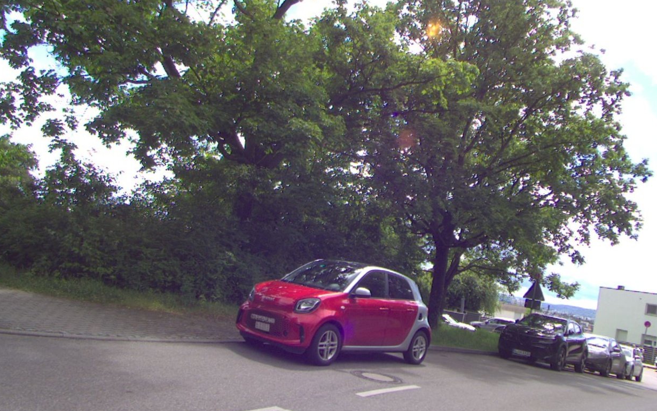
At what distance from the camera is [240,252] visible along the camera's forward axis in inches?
520

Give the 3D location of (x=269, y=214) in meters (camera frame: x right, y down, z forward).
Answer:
(-1.75, 0.29, 15.98)

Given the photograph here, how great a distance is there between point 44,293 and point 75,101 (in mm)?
6229

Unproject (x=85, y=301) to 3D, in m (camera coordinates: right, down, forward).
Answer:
(-4.17, 1.61, 9.20)

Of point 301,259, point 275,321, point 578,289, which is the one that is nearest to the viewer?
point 275,321

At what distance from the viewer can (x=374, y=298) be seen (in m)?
8.38

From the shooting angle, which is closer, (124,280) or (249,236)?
(124,280)

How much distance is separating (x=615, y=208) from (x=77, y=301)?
16387 mm

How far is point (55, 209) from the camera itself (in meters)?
10.6

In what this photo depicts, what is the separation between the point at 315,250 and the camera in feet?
59.0

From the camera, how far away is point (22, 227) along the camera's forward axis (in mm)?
10857

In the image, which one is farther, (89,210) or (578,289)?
(578,289)

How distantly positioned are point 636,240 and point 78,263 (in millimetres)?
19070

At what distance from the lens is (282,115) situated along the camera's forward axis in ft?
34.1

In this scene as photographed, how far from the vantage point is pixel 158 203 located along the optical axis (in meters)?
14.6

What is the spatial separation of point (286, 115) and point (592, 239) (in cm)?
1611

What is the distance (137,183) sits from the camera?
1374 centimetres

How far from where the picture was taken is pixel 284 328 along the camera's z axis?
7.31 meters

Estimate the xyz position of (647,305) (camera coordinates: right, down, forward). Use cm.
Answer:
(2832, 851, 4491)

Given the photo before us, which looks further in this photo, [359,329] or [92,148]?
[92,148]

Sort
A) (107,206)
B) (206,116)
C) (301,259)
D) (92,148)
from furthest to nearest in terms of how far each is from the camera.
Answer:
(301,259) → (107,206) → (92,148) → (206,116)

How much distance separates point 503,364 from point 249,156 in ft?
28.0

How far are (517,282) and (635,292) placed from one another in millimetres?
22106
